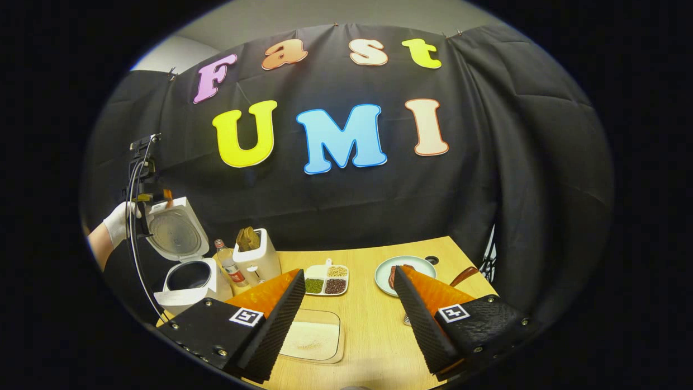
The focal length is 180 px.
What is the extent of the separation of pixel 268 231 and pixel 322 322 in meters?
0.55

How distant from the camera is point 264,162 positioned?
69.7 cm

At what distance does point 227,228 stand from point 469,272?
989 millimetres

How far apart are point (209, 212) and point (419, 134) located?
1.10 meters

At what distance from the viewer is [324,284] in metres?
0.51

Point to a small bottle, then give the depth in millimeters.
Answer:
[228,265], 456 millimeters

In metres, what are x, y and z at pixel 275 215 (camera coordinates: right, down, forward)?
(-0.316, 0.105, 0.759)

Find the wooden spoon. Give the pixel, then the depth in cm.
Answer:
(464, 276), 29.6 cm

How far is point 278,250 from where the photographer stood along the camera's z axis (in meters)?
0.80

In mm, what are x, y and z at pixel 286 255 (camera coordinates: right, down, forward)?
(-256, 294, 707)

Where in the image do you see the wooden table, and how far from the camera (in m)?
[374, 327], 0.335 m

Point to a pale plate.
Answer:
(423, 268)

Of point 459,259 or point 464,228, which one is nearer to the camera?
point 459,259

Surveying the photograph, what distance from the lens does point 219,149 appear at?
2.143 ft

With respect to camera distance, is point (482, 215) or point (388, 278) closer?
point (388, 278)

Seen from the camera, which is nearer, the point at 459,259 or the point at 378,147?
the point at 459,259

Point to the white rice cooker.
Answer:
(184,282)

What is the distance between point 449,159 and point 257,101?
0.92 m

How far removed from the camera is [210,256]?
759 mm

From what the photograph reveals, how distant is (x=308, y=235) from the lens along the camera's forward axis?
791 millimetres

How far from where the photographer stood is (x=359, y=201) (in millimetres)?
764

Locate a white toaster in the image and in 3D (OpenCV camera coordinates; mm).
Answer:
(257, 258), at (-263, 213, 458)

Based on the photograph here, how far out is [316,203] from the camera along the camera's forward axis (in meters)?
0.76
